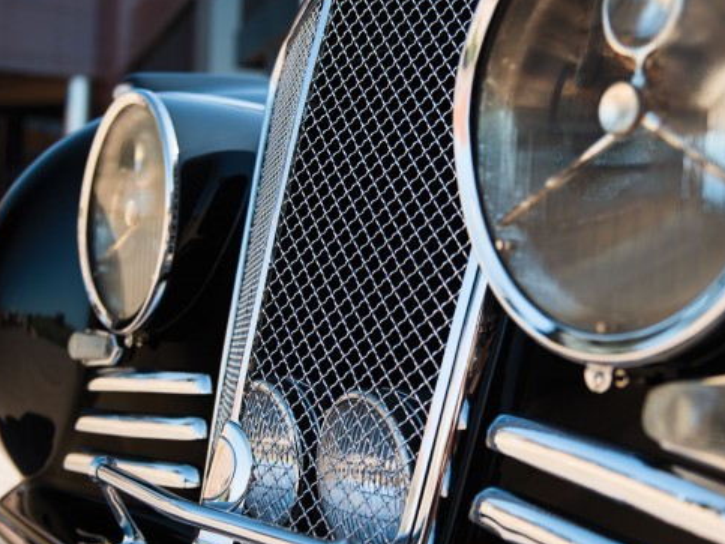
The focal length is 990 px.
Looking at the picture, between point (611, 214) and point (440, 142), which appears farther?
point (440, 142)

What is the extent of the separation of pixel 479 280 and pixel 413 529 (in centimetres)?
33

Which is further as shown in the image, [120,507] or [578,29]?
[120,507]

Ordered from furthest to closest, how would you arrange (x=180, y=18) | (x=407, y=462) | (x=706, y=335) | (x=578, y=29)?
(x=180, y=18) > (x=407, y=462) > (x=578, y=29) > (x=706, y=335)

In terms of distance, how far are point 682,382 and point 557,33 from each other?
0.40 meters

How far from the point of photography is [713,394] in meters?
0.90

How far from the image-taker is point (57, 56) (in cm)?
2663

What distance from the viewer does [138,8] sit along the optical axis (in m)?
26.2

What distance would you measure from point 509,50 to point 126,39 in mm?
26791

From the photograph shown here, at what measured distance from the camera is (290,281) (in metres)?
1.59

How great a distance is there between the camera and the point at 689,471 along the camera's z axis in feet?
3.07

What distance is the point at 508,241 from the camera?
3.54 ft

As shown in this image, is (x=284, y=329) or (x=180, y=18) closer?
(x=284, y=329)

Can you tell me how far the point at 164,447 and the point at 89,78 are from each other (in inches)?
1065

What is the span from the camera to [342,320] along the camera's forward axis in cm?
150

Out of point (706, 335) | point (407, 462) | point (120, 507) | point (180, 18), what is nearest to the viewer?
point (706, 335)

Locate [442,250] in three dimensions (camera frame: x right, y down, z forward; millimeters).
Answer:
(112, -31, 1390)

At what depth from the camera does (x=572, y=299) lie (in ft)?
3.30

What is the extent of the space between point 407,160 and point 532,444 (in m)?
0.53

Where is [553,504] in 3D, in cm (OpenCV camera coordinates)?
(22, 27, 114)

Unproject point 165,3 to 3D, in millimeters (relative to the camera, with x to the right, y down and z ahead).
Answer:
(-5111, -6995, 26253)

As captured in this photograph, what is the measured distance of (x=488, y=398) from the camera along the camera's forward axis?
4.20ft

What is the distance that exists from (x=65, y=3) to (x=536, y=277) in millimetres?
27648
